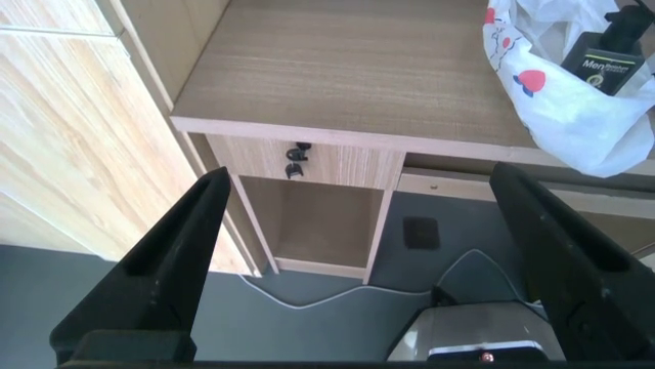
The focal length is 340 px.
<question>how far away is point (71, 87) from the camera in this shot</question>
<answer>42.5cm</answer>
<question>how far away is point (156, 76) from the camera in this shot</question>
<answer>41.7cm</answer>
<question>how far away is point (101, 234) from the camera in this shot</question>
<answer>85.3cm</answer>
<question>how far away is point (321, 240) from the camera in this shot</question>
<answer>101.5cm</answer>
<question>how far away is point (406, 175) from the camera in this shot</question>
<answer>52.6cm</answer>
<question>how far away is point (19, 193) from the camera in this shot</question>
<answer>70.7cm</answer>
